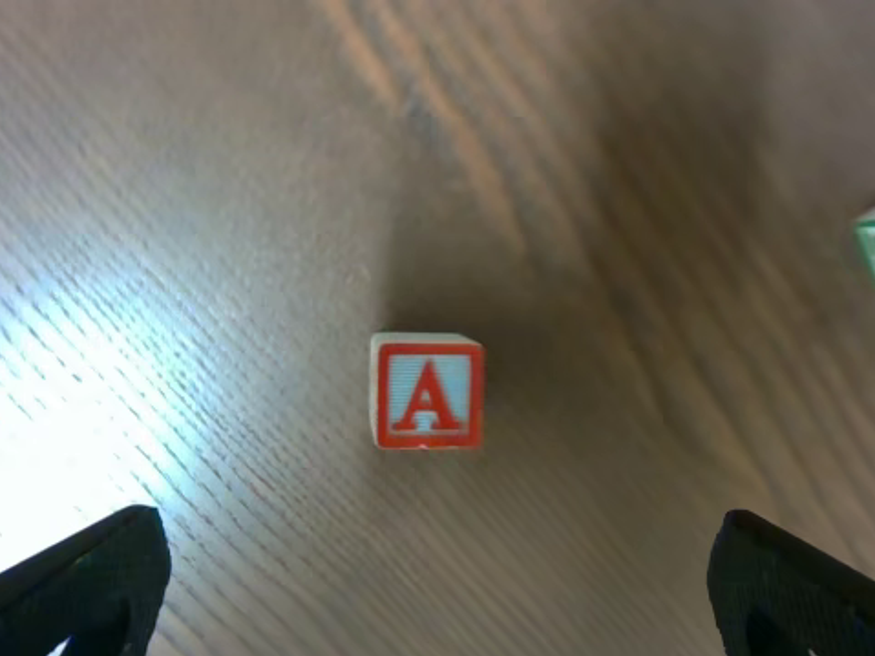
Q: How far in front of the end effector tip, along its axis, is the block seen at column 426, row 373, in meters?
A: around 0.073 m
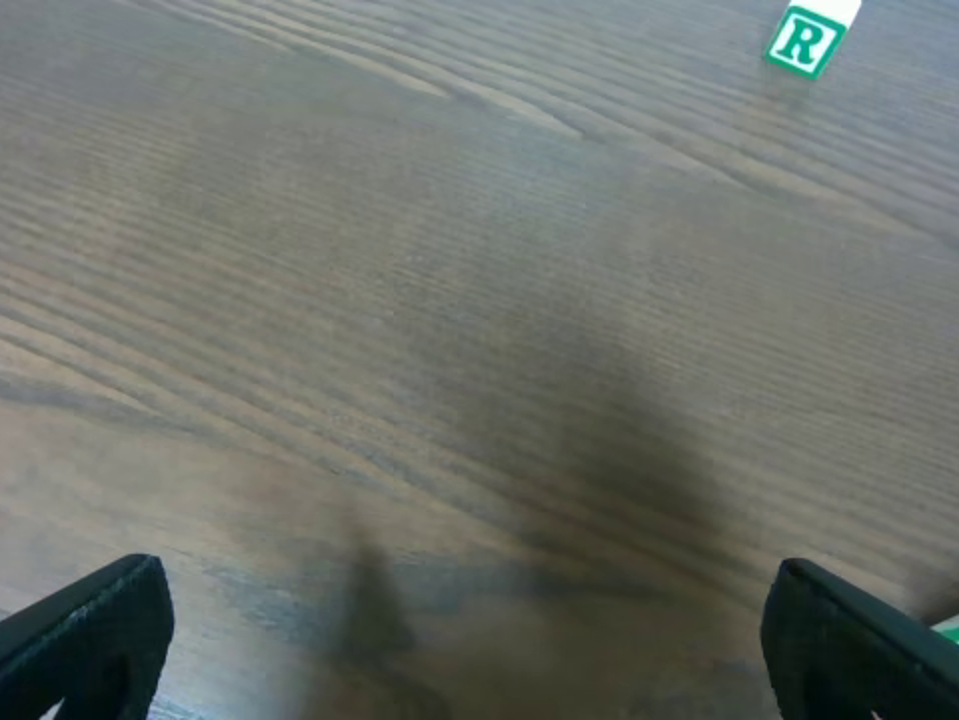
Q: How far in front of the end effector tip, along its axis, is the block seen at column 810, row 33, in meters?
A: around 0.284 m
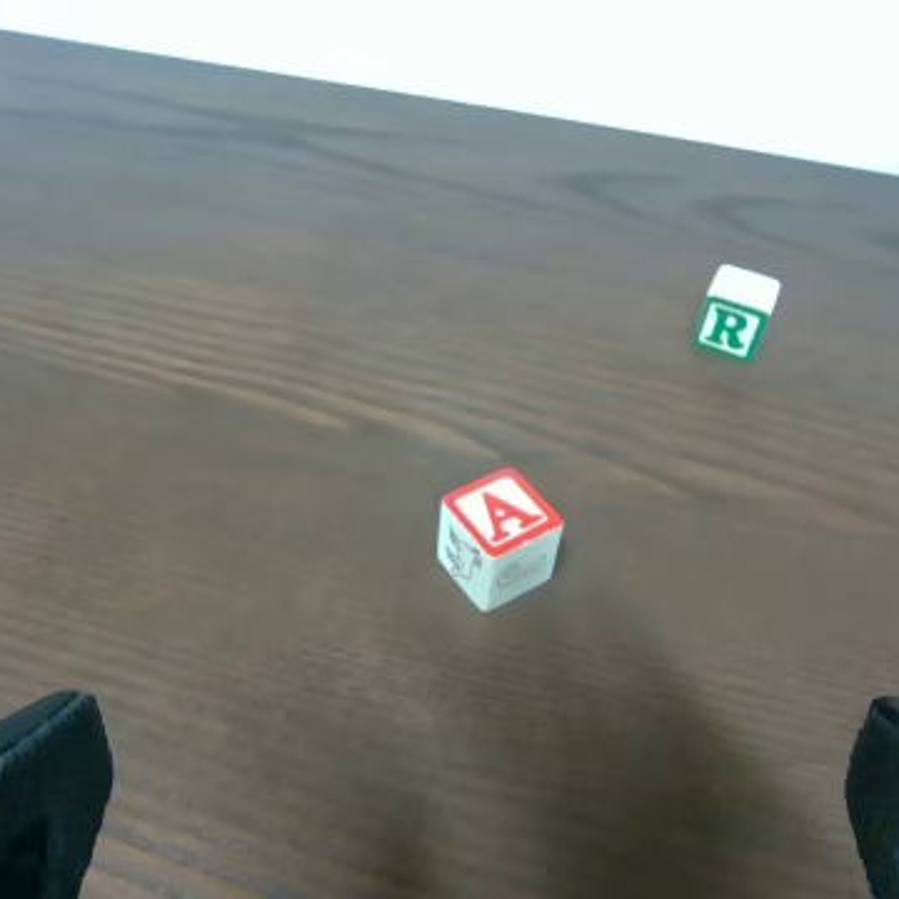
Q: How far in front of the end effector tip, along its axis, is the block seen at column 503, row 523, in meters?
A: around 0.154 m
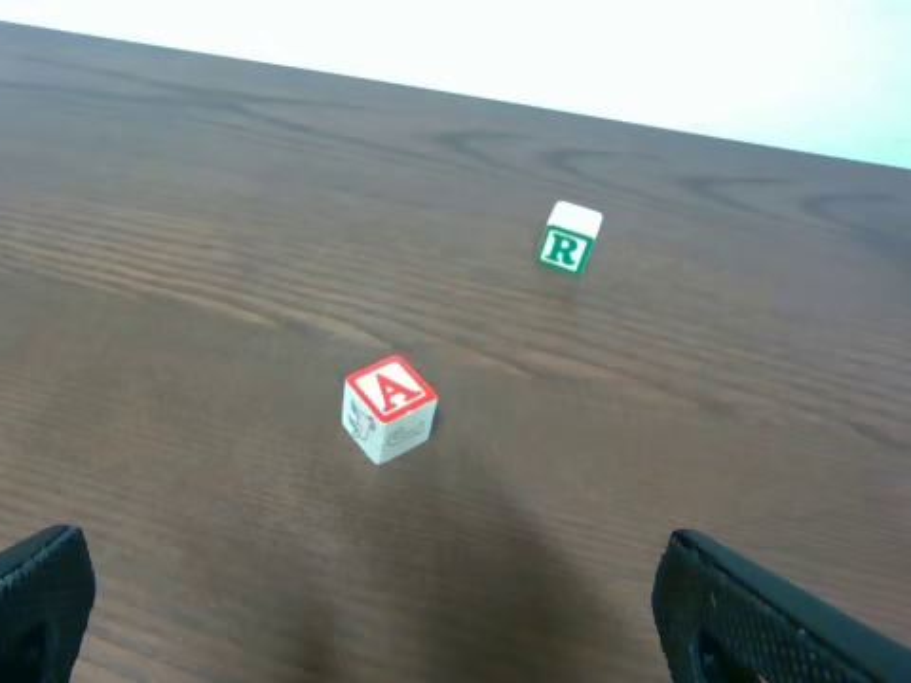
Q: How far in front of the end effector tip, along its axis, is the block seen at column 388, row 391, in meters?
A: around 0.157 m
